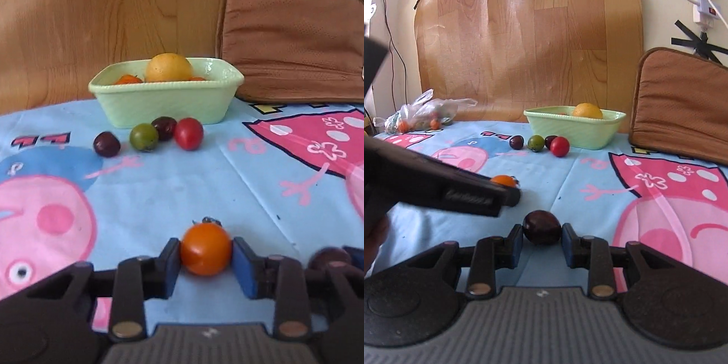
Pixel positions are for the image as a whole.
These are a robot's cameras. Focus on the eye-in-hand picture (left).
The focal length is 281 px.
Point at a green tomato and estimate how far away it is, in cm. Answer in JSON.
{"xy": [143, 136], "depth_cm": 24.2}
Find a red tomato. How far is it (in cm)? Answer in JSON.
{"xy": [189, 133], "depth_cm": 24.4}
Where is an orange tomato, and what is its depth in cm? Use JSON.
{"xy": [206, 249], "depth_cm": 13.9}
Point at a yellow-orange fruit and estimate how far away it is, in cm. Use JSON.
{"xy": [168, 68], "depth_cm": 34.1}
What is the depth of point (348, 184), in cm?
22.1
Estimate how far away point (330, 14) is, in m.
0.450
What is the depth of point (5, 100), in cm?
36.0
